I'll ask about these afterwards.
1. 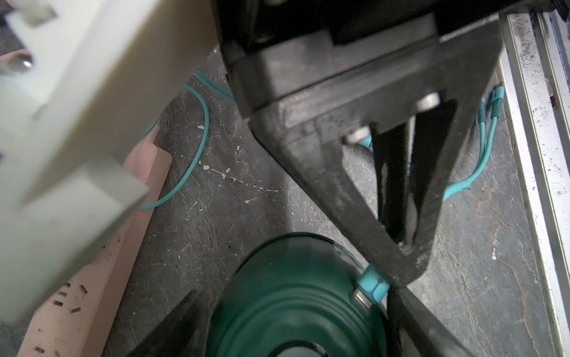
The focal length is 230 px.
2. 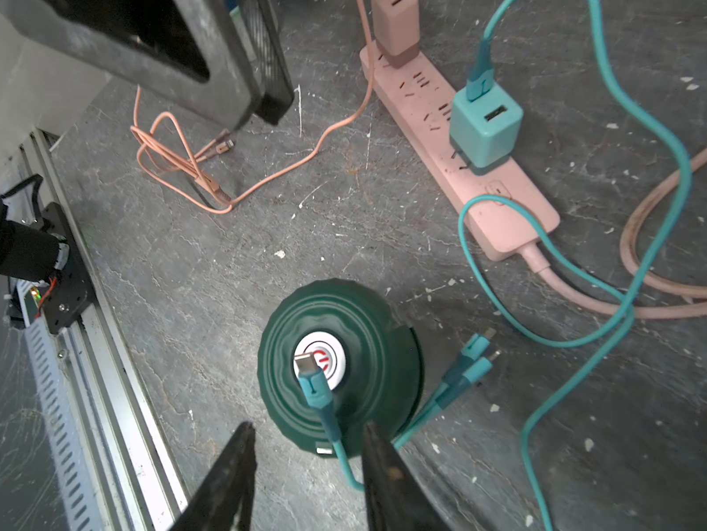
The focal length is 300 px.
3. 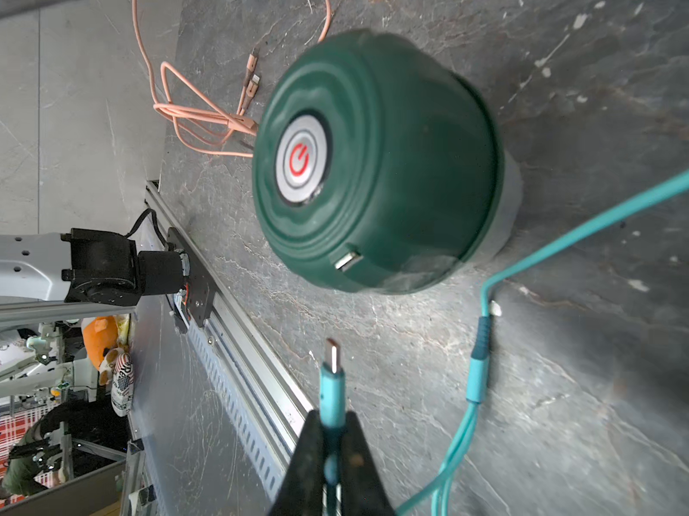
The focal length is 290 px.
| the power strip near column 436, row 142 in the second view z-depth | 252 mm. |
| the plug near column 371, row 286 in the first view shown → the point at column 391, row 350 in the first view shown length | 22 mm. |
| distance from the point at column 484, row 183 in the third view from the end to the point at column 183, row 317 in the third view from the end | 241 mm. |
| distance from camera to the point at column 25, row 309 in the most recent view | 328 mm. |
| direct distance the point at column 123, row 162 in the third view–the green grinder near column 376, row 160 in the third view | 718 mm. |
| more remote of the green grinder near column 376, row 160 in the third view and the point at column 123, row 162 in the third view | The point at column 123, row 162 in the third view. |
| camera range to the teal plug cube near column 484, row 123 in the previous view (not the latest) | 199 mm. |
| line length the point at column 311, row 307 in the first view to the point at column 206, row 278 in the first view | 147 mm. |
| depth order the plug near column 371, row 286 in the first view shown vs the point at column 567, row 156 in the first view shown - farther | The point at column 567, row 156 in the first view shown. |
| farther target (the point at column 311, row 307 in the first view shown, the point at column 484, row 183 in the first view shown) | The point at column 484, row 183 in the first view shown. |
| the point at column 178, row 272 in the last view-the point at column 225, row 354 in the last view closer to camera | The point at column 225, row 354 in the last view. |
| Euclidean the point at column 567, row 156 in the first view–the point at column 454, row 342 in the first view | 246 mm. |
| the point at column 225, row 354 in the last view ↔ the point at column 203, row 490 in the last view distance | 211 mm. |
